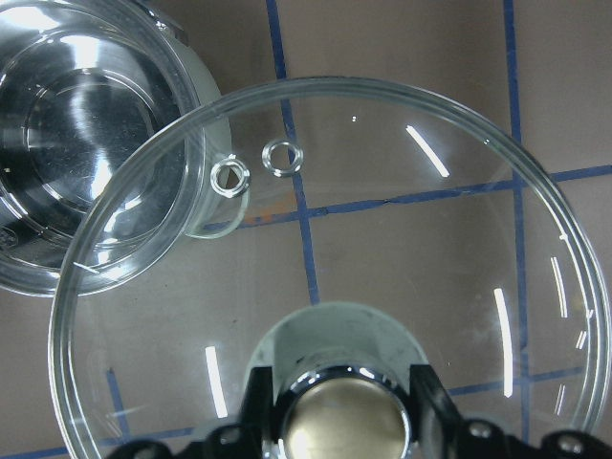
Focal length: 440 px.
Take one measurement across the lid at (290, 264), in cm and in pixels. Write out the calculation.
Actual span ≈ 22.8 cm
Edge pixels: (62, 271), (593, 256)
Apparent span = √((593 − 62)² + (271 − 256)²) = 531 px
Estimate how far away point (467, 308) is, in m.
0.507
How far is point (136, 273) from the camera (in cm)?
35.9
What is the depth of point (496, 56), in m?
0.455
